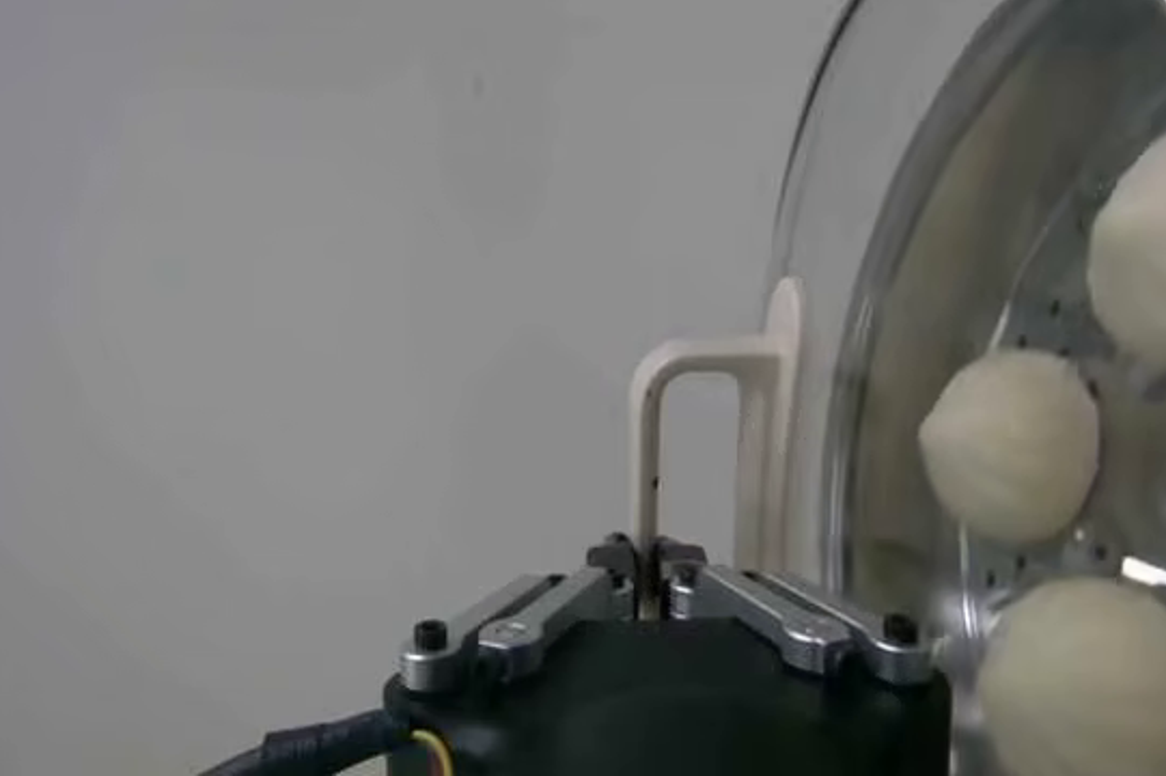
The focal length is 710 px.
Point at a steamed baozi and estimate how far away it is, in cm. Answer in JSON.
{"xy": [1009, 442], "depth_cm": 28.0}
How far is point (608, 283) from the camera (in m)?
0.559
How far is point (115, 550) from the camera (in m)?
0.605
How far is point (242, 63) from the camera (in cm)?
53.5
